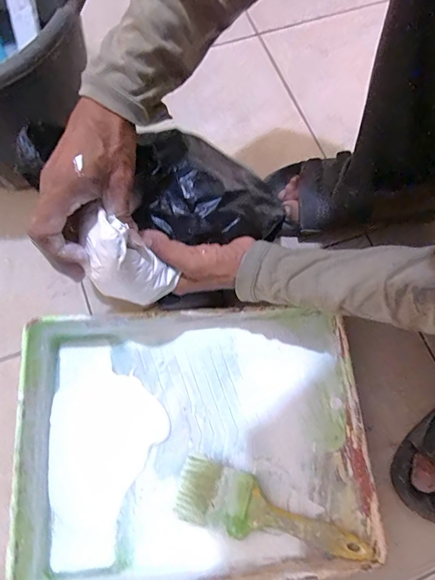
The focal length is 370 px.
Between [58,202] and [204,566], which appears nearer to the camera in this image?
[58,202]

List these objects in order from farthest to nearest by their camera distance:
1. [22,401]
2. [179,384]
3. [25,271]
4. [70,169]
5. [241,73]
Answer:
[241,73], [25,271], [179,384], [22,401], [70,169]

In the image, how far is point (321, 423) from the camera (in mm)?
424

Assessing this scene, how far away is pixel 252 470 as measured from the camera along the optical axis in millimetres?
409

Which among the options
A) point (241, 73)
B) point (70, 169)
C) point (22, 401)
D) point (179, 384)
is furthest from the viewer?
point (241, 73)

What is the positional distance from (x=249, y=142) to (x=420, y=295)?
1.255 feet

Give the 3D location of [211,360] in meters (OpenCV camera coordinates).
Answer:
(-0.008, 0.086, 0.452)

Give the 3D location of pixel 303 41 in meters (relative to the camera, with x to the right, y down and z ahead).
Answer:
(0.147, -0.423, 0.658)

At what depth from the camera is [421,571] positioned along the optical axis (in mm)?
416

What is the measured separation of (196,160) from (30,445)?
33.7cm

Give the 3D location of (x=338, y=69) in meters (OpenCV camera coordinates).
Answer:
(0.199, -0.362, 0.635)

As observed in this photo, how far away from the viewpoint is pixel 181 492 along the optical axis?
0.392m

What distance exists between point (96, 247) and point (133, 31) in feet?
0.528

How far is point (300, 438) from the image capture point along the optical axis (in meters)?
0.422

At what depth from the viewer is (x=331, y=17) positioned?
679 mm

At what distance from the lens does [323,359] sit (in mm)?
445

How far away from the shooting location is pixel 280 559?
1.234 feet

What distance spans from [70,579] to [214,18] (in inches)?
21.20

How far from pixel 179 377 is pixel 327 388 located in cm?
17.5

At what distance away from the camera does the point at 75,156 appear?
0.278 meters

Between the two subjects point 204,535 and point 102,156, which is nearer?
point 102,156

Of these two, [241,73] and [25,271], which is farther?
[241,73]

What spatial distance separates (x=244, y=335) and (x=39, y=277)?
289mm
